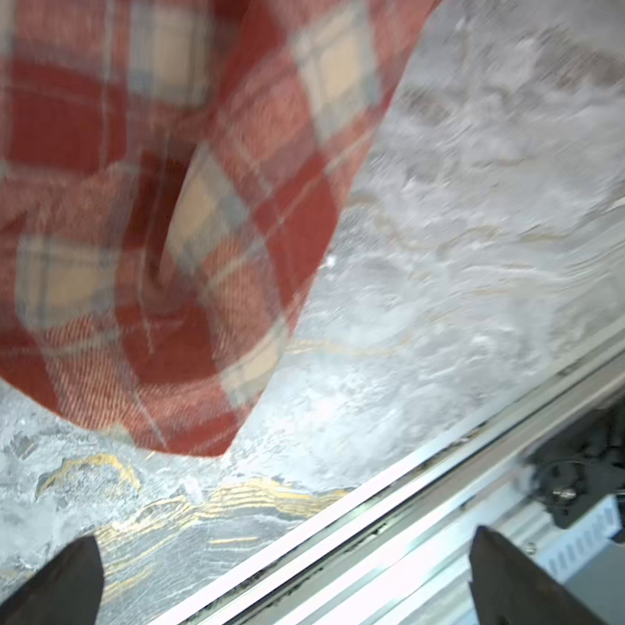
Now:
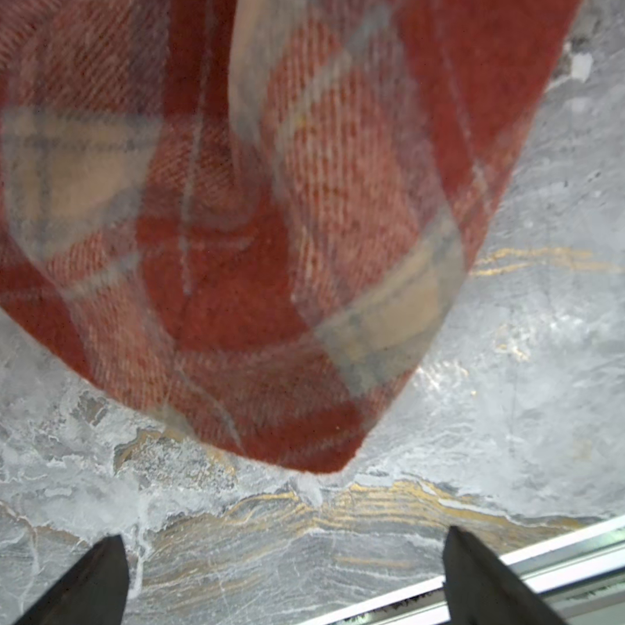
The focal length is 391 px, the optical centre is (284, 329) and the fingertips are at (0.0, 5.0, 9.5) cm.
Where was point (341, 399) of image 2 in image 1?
[226, 410]
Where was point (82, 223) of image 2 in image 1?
[73, 308]
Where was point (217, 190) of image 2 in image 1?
[150, 289]
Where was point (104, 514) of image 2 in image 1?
[18, 539]
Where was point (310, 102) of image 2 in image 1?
[227, 274]
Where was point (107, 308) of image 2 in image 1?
[86, 361]
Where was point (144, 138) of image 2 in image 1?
[110, 259]
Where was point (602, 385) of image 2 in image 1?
[349, 411]
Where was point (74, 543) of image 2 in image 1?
out of view
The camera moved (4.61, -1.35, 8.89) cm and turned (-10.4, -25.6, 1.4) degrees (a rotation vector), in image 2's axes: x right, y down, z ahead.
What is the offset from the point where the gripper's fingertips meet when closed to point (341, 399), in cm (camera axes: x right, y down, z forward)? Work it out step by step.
Match in image 1: (226, 410)
Lens distortion: small
Corrected for the turn = (226, 410) rotated by (10.4, 25.6, -1.4) degrees = (406, 338)
Disparity in x = 406 − 341 = 65 px
Pixels from centre = 406 − 284 = 122 px
Depth = (focal length × move right − pixels from centre × move ahead) ÷ disparity = (391 × 4.61 − 122 × 8.89) ÷ 65 = (1802.51 − 1084.58) ÷ 65 = 717.93 ÷ 65 = 11.0 cm
Right of the camera = (x − centre x) × depth ÷ focal length = (341 − 284) × 11.0 ÷ 391 = 1.6 cm
Down from the camera = (y − centre y) × depth ÷ focal length = (399 − 329) × 11.0 ÷ 391 = 2.0 cm
Offset = (right, down, depth) − fingertips = (1.6, 2.0, 11.0) − (0.0, 5.0, 9.5) = (1.6, -3.0, 1.5) cm
Between the fingers? no
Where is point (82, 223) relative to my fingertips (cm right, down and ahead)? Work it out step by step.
Match in image 1: (73, 308)
Lens distortion: small
Corrected for the turn = (73, 308) rotated by (10.4, 25.6, -1.4) degrees = (262, 244)
Disparity in x = 262 − 82 = 180 px
Pixels from centre = 262 − 284 = -22 px
Depth = (focal length × move right − pixels from centre × move ahead) ÷ disparity = (391 × 4.61 − (-22) × 8.89) ÷ 180 = (1802.51 − (-195.58)) ÷ 180 = 1998.09 ÷ 180 = 11.1 cm
Right of the camera ≈ -5.7 cm
Down from the camera ≈ -2.8 cm
Offset = (right, down, depth) − fingertips = (-5.7, -2.8, 11.1) − (0.0, 5.0, 9.5) = (-5.7, -7.8, 1.6) cm
Between the fingers? no
